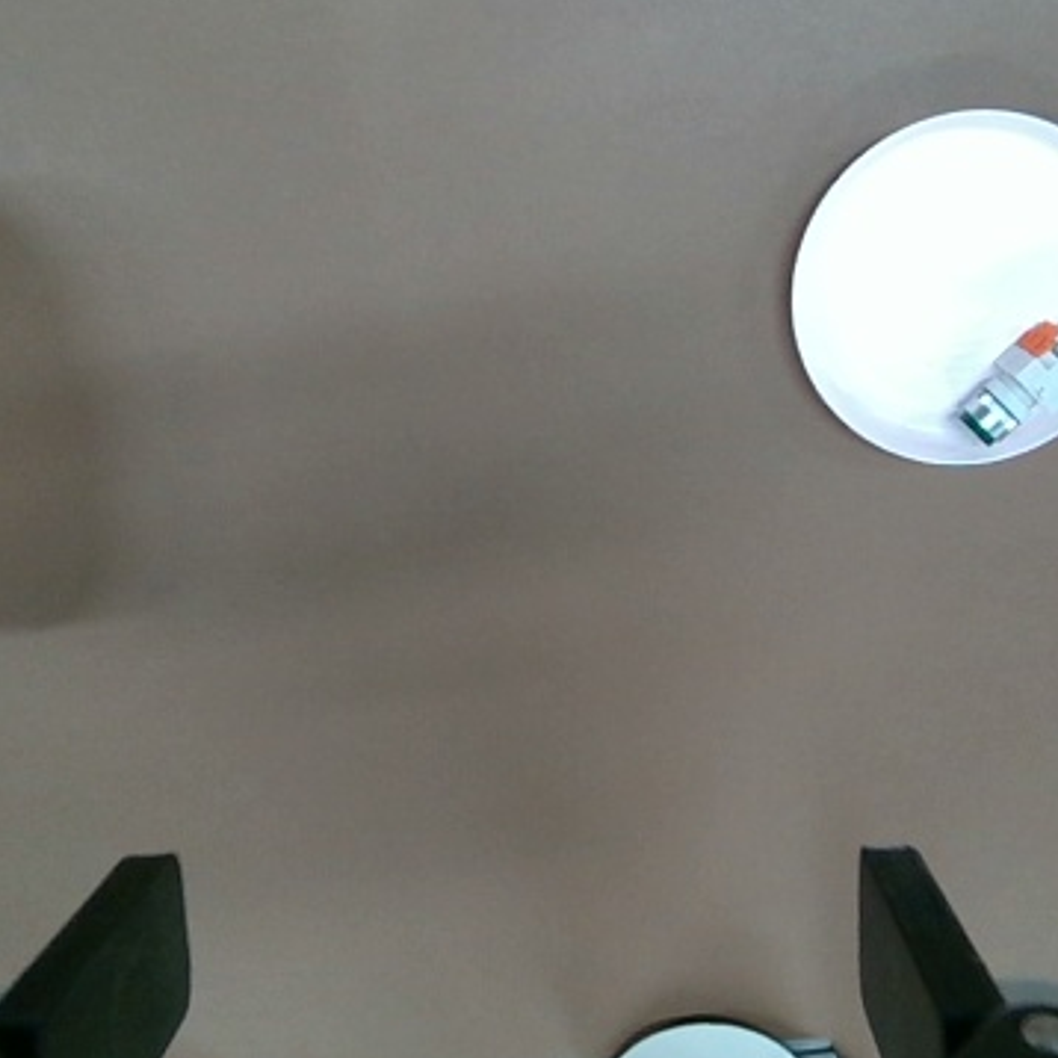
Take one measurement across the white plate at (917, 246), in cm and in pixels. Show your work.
Physical span ≈ 18.4 cm
Edges: (970, 110), (970, 465)
Span in the image = 465 - 110 = 355 px
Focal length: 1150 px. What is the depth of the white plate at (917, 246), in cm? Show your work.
Depth = focal length · physical span / span in the image = 1150 · 18.4 / 355 = 59.6 cm
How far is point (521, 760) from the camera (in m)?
0.69
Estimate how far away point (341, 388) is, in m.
0.63
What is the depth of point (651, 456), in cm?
63.4
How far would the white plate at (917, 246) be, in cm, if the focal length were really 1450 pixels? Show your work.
Depth = focal length · physical span / span in the image = 1450 · 18.4 / 355 = 75.2 cm
